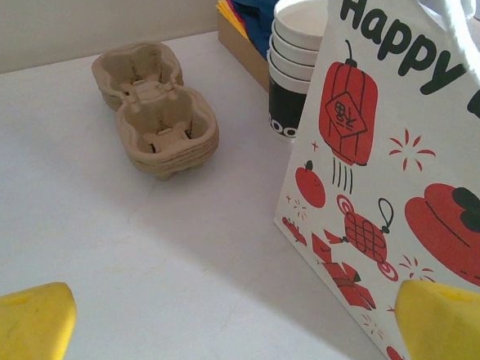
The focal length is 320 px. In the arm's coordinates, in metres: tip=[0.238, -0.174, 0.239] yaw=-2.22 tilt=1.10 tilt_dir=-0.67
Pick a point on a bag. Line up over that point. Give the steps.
Bag: at (383, 207)
Going straight down, the gripper lands: below the image
Offset right in the image ≈ 0.090 m
Offset up in the image ≈ 0.071 m
Image right, in the arm's axes = (cos(yaw), sin(yaw)) = (cos(-2.22), sin(-2.22)) = (-0.605, -0.797)
Image up, in the arm's axes = (-sin(yaw), cos(yaw)) = (0.797, -0.605)
Move = offset right * image right + offset up * image up = 0.090 * (-0.605, -0.797) + 0.071 * (0.797, -0.605) = (0.002, -0.115) m
Target = tip + move = (0.238, -0.174) + (0.002, -0.115) = (0.240, -0.289) m
Length of the move = sqrt(0.002^2 + (-0.115)^2) = 0.115 m
Lined up to begin with (within 0.02 m)? 0.115 >= 0.02, so no
